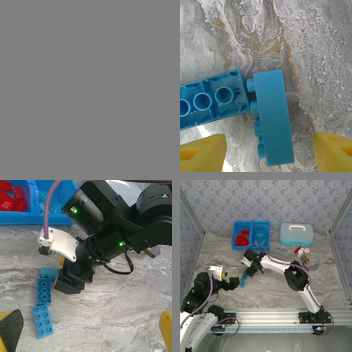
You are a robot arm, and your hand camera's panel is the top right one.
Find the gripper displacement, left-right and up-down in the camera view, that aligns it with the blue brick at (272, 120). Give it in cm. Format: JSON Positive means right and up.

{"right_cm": 0.2, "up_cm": 1.2}

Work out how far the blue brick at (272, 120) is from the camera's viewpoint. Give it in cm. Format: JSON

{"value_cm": 9.2}

